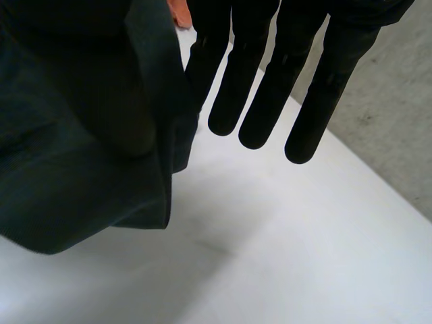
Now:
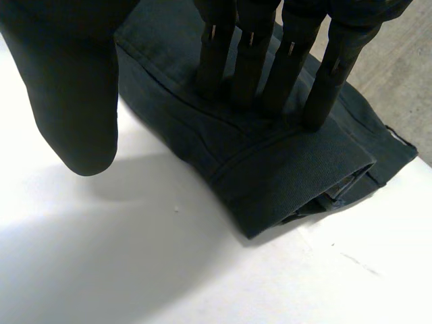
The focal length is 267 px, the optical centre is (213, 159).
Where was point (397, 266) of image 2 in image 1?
[252, 244]
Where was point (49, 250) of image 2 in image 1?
out of view
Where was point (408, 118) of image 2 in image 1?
hidden
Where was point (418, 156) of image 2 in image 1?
[334, 136]
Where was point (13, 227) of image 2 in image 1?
out of view
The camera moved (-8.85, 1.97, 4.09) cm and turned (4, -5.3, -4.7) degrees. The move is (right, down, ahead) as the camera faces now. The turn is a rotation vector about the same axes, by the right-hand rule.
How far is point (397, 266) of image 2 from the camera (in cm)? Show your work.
Match in image 1: (252, 244)
Lens distortion: small
With the camera's turn undone = (252, 244) rotated by (-4, 5.3, 4.7) degrees = (271, 271)
Parallax in x = 271 - 397 = -126 px
Pixels from centre = 271 - 213 = 58 px
Depth = (focal length * move right - pixels from centre * move ahead) / parallax = (267 * (-8.85) - 58 * 4.09) / (-126) = (-2362.95 - 237.22) / (-126) = -2600.17 / (-126) = 20.6 cm
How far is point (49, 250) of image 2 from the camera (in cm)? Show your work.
Match in image 1: out of view, so can't triangulate
Estimated depth ≈ 9.9 cm
